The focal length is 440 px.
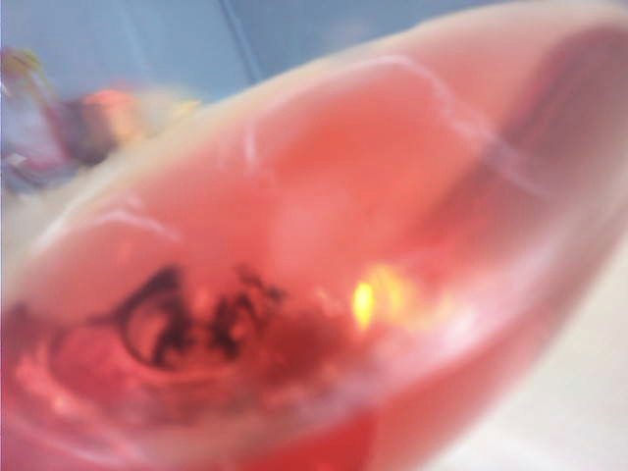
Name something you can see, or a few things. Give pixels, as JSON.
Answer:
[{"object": "bowl", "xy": [324, 255]}]

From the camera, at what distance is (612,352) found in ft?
0.705

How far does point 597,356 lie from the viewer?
0.708 ft

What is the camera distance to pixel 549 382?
0.699ft

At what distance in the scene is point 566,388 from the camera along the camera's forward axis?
208mm

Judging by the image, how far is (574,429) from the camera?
19.1 centimetres

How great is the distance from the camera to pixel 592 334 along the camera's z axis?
22.7 cm
